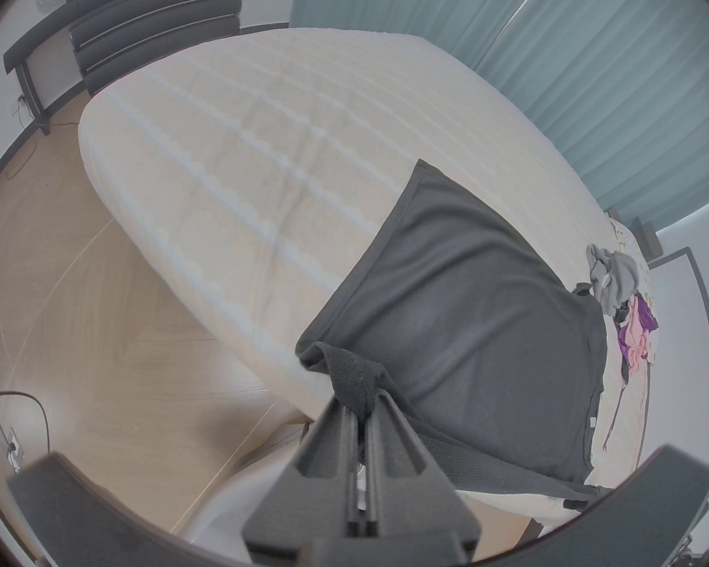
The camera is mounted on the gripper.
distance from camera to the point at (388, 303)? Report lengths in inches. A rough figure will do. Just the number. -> 8
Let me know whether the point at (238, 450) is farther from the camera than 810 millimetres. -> no
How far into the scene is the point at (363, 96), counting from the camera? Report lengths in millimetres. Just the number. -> 323
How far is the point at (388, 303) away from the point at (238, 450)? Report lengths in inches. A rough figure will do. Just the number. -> 23
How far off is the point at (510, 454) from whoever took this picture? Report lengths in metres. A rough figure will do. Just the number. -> 0.20
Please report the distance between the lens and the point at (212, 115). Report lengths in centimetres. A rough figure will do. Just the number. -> 22
